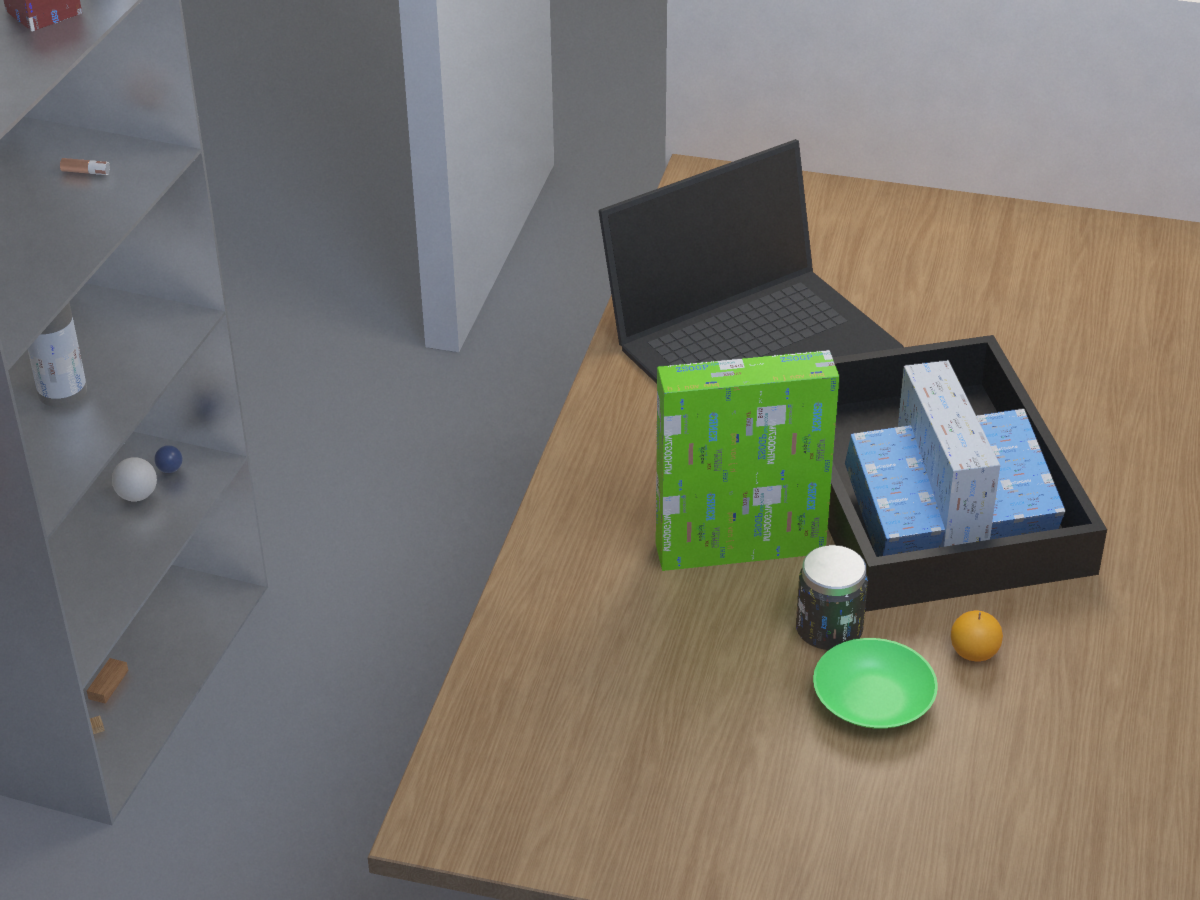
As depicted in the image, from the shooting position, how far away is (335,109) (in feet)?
15.502

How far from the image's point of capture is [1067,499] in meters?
2.697

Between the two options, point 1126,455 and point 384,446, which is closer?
point 1126,455

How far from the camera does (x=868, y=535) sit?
272.2 cm

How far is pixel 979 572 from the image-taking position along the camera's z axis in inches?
103.14

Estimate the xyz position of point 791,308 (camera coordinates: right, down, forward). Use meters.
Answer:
(0.271, -0.200, 3.074)

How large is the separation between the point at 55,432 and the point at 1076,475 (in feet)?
4.529

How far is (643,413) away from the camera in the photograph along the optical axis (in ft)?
9.570

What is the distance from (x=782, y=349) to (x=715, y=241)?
0.181 m

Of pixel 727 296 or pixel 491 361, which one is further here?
pixel 491 361

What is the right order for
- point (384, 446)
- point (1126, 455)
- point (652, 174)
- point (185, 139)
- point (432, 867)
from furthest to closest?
1. point (652, 174)
2. point (384, 446)
3. point (185, 139)
4. point (1126, 455)
5. point (432, 867)

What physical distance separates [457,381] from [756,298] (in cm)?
101.9

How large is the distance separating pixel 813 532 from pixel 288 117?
2380mm

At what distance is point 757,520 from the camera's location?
2.647m

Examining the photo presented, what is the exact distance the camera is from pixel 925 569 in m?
2.597

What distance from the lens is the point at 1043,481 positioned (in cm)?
268.9

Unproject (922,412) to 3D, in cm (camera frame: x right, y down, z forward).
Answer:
(39.7, -4.6, 267.5)
